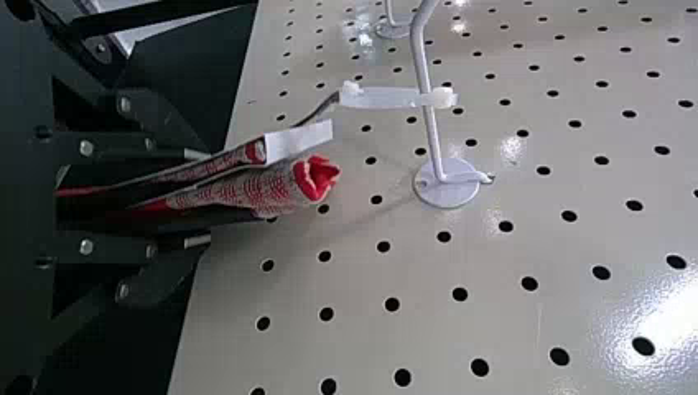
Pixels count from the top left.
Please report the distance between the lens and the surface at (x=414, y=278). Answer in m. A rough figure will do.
0.16 meters
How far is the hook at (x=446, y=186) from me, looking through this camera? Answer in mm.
185 millimeters
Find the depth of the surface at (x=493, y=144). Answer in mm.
200 millimeters
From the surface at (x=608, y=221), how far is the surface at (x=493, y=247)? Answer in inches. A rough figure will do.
2 inches
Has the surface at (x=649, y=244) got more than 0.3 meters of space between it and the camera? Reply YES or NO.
NO
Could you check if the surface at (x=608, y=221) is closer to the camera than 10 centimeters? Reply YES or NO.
NO
